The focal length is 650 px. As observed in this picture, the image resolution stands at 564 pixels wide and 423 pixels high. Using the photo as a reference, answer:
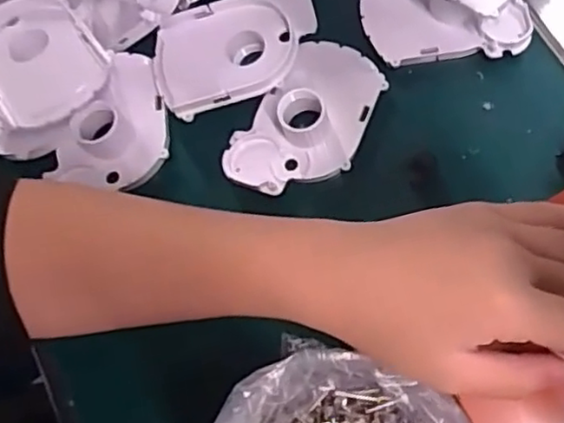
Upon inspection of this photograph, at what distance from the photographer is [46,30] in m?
0.403

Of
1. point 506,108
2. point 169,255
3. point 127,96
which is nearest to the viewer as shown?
point 169,255

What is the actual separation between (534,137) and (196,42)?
21.4cm

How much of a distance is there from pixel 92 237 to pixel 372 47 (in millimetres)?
197

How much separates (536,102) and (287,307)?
20.8 centimetres

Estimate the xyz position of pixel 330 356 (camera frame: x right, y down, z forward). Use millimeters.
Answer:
(22, 61, 280)

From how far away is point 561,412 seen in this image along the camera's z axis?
0.862 ft

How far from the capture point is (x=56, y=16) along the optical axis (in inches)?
16.00

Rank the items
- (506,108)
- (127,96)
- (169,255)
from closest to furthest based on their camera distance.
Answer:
(169,255) < (506,108) < (127,96)

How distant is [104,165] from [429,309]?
234 mm

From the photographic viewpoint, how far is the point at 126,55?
42.1 centimetres

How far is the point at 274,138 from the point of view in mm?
388

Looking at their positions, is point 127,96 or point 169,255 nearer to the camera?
point 169,255

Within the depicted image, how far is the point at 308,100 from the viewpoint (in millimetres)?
380

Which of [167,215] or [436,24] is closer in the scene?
[167,215]

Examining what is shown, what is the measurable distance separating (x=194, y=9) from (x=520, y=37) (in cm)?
19.9

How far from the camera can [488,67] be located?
0.384m

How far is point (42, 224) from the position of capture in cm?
32.6

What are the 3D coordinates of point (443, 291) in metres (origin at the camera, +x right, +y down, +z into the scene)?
(0.061, 0.030, 0.237)

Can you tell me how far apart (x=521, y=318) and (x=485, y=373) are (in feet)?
0.102

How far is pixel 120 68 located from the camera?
1.385 ft

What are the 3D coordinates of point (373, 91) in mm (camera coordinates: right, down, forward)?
(57, -73, 386)

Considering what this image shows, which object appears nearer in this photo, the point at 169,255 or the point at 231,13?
the point at 169,255
